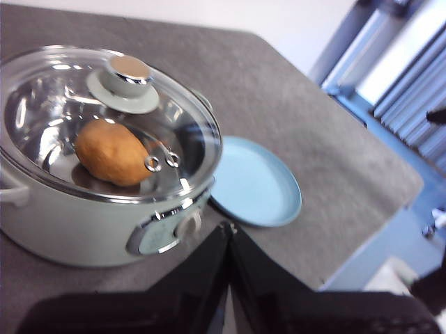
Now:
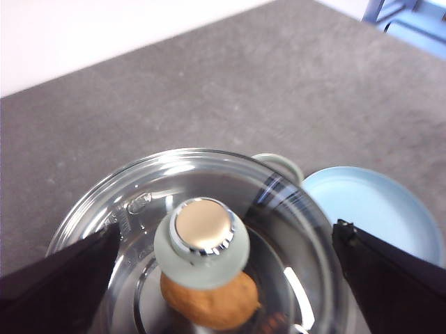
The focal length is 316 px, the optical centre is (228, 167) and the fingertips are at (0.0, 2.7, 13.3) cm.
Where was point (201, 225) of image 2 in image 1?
[128, 69]
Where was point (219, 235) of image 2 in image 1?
[139, 77]
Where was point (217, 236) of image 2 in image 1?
[135, 77]
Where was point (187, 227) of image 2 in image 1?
[118, 66]
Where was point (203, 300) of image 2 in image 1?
[108, 149]
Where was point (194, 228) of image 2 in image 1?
[122, 68]
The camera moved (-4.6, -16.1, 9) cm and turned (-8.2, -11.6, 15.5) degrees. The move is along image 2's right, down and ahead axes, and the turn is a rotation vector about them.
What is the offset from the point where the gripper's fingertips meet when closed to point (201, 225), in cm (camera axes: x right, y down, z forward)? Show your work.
Same point in image 1: (128, 69)
Lens distortion: small
Without the rotation = (128, 69) rotated by (8.2, 11.6, -15.5) degrees = (163, 46)
Disparity in y = 46 - 225 = -179 px
Pixels from centre = 46 - 167 = -121 px
Depth = (focal length * move down - pixels from centre * move ahead) / disparity = (316 * (-16.1) - (-121) * 9) / (-179) = (-5087.6 - (-1089)) / (-179) = -3998.6 / (-179) = 22.3 cm
Right of the camera = (x - centre x) * depth / focal length = (201 - 228) * 22.3 / 316 = -1.9 cm
Down from the camera = (y - centre y) * depth / focal length = (225 - 167) * 22.3 / 316 = 4.1 cm
From the fingertips = (right, down, depth) - fingertips = (-1.9, 4.1, 22.3) - (0.0, 2.7, 13.3) = (-1.9, 1.4, 9.0) cm
If I closed now, would that point be between the fingertips? no
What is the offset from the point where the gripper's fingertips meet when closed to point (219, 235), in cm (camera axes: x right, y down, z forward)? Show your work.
Same point in image 1: (139, 77)
Lens distortion: small
Without the rotation = (139, 77) rotated by (8.2, 11.6, -15.5) degrees = (175, 50)
Disparity in y = 50 - 235 = -185 px
Pixels from centre = 50 - 167 = -117 px
Depth = (focal length * move down - pixels from centre * move ahead) / disparity = (316 * (-16.1) - (-117) * 9) / (-185) = (-5087.6 - (-1053)) / (-185) = -4034.6 / (-185) = 21.8 cm
Right of the camera = (x - centre x) * depth / focal length = (219 - 228) * 21.8 / 316 = -0.6 cm
Down from the camera = (y - centre y) * depth / focal length = (235 - 167) * 21.8 / 316 = 4.7 cm
From the fingertips = (right, down, depth) - fingertips = (-0.6, 4.7, 21.8) - (0.0, 2.7, 13.3) = (-0.6, 2.0, 8.5) cm
If I closed now, would that point be between the fingertips? no
